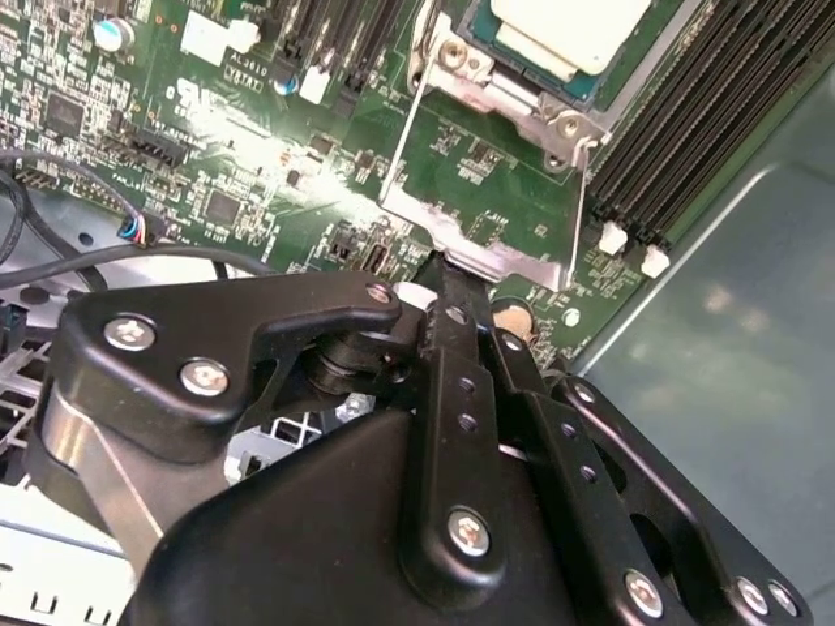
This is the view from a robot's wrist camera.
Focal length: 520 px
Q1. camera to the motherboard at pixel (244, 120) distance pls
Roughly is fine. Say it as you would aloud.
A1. Seven inches

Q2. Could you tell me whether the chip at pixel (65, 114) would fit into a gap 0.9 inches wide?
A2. Yes

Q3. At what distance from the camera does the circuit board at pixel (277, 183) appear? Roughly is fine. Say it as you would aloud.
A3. Seven inches

